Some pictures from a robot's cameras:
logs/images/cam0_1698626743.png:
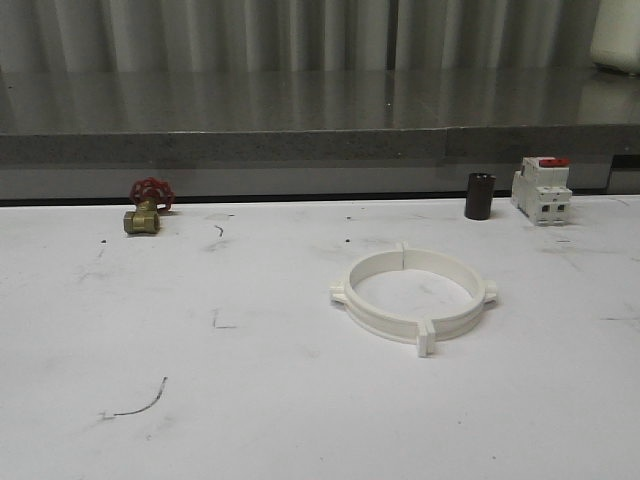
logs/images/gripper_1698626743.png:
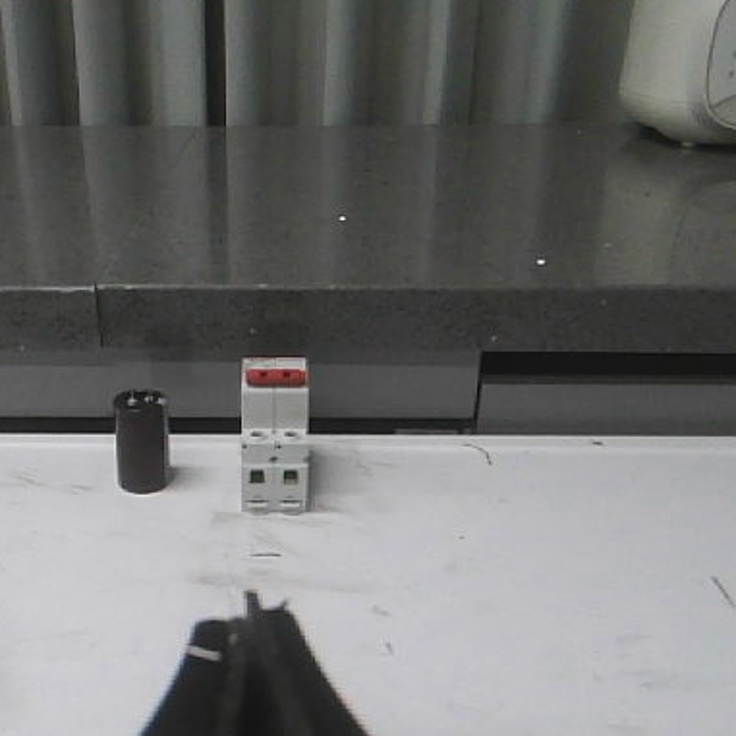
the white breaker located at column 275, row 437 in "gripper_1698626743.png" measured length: 8.0 centimetres.
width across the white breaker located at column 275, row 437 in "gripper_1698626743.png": 3.4 centimetres.
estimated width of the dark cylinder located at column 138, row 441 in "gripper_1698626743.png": 2.8 centimetres.
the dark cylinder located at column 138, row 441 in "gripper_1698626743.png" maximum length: 5.7 centimetres.
